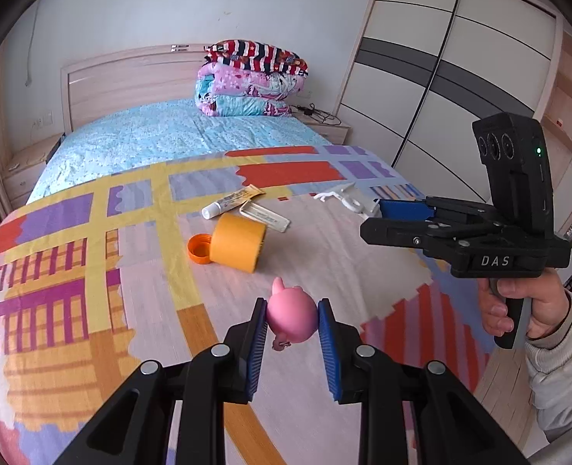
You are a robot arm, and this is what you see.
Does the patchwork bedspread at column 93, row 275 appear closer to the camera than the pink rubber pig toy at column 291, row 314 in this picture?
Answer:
No
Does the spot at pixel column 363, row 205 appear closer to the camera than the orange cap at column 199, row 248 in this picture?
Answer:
Yes
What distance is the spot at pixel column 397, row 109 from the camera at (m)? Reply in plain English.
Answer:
The spot at pixel column 397, row 109 has a depth from the camera of 1.612m.
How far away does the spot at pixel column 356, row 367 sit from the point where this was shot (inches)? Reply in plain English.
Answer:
Looking through the camera, the spot at pixel column 356, row 367 is about 2.8in away.
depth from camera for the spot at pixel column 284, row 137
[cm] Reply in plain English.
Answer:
Looking through the camera, the spot at pixel column 284, row 137 is about 119.8cm away.
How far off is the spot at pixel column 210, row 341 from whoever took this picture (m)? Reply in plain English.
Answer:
The distance between the lens and the spot at pixel column 210, row 341 is 0.165m.
